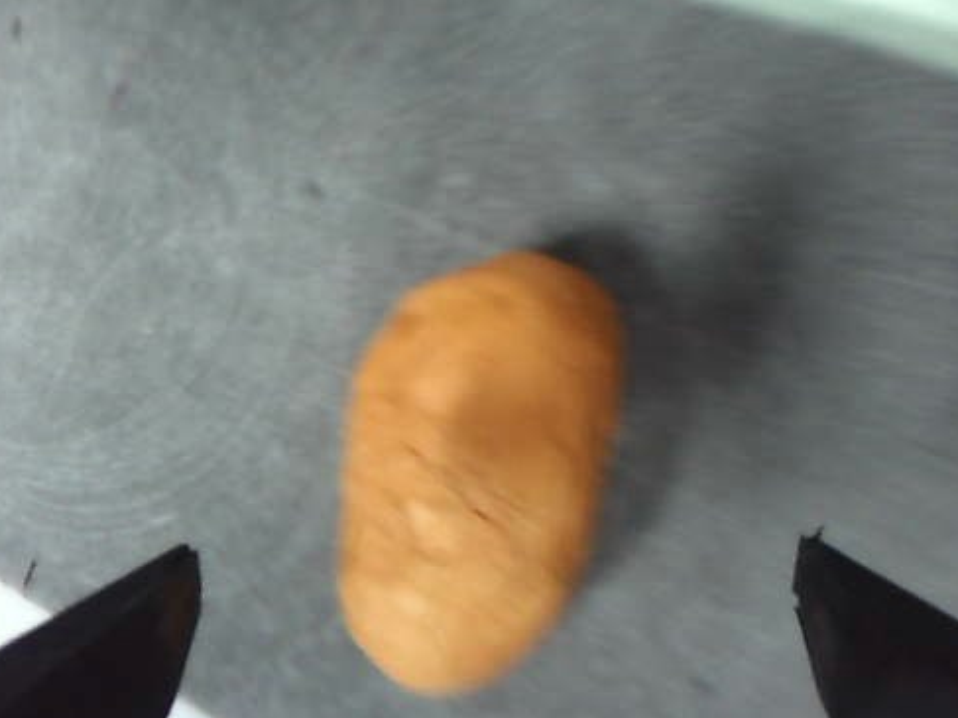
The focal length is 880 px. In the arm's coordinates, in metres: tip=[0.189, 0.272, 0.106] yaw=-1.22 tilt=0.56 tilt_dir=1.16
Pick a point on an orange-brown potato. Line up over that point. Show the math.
Orange-brown potato: pixel (475, 465)
Going straight down, the gripper lands at: (599, 519)
Gap right in the image ≈ -0.021 m
Gap up in the image ≈ 0.011 m
Image right, in the arm's axes = (cos(yaw), sin(yaw)) = (cos(-1.22), sin(-1.22)) = (0.344, -0.939)
Image up, in the arm's axes = (-sin(yaw), cos(yaw)) = (0.939, 0.344)
Move = gap right × image right + gap up × image up = -0.021 × (0.344, -0.939) + 0.011 × (0.939, 0.344) = (0.003, 0.024) m
New position = tip + move = (0.189, 0.272) + (0.003, 0.024) = (0.192, 0.296) m
Distance to move = √(0.003² + 0.024²) = 0.024 m
Lined up before the move (within 0.02 m)? 0.024 ≥ 0.02, so no
